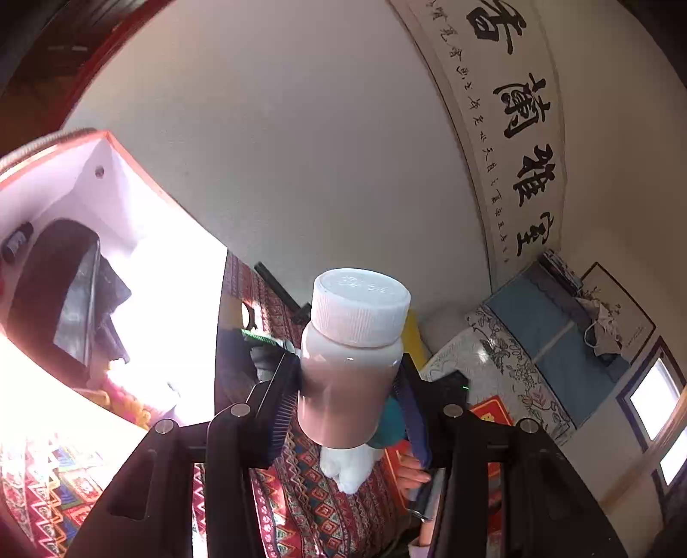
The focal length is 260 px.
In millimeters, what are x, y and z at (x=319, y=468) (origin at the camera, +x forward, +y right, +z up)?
(465, -51, -374)

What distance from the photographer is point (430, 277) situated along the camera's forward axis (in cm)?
117.4

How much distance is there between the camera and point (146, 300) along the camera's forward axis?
0.989 ft

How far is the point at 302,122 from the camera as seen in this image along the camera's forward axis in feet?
2.012

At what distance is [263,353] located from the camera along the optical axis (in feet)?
1.596

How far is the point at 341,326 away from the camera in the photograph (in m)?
0.089

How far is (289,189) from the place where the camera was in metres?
0.735

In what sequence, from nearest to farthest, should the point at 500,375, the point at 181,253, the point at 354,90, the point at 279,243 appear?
the point at 181,253, the point at 354,90, the point at 279,243, the point at 500,375

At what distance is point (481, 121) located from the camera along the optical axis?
72.5 centimetres

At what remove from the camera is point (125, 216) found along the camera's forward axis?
304 millimetres

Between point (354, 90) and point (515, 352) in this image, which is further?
point (515, 352)

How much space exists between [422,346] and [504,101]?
3.702 ft

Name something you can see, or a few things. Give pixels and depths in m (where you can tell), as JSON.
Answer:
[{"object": "white-capped pill bottle", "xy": [352, 356], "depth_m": 0.091}, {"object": "open red-rimmed container", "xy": [107, 142]}, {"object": "black pouch", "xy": [65, 296]}, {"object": "calligraphy scroll", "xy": [515, 129], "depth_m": 0.763}]

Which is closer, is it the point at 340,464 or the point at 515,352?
the point at 340,464

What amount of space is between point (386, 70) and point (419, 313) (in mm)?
1094

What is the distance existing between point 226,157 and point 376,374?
2.393ft

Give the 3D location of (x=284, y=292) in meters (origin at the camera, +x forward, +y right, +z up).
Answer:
(0.860, -0.196, -0.009)

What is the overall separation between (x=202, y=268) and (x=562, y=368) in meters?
1.513
